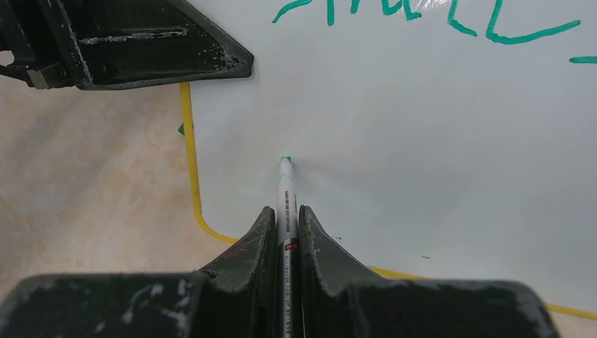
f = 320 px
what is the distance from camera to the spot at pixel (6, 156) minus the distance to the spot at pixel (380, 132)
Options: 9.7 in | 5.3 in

5.3 in

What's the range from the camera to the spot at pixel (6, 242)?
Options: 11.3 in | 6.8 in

11.3 in

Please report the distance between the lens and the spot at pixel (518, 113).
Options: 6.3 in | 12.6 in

6.3 in

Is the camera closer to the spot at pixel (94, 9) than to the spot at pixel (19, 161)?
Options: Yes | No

Yes

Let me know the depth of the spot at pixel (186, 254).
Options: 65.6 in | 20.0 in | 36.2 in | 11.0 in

11.0 in

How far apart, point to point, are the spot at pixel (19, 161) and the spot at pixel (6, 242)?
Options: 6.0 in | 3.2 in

3.2 in

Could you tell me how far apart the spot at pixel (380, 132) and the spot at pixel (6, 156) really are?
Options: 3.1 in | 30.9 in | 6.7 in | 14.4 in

14.4 in

